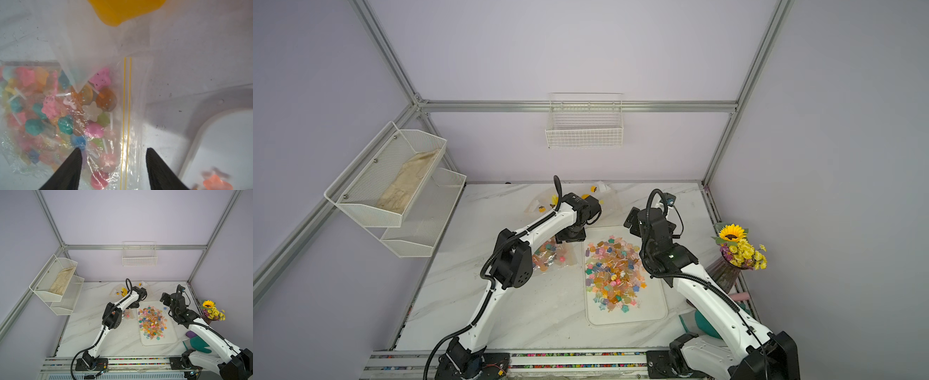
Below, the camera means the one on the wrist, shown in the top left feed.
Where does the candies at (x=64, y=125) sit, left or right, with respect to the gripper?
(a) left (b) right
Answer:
(a) left
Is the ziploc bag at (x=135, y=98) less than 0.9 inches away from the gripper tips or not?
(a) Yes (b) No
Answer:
(b) No
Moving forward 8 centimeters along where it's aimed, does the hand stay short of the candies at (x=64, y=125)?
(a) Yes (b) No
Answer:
(b) No
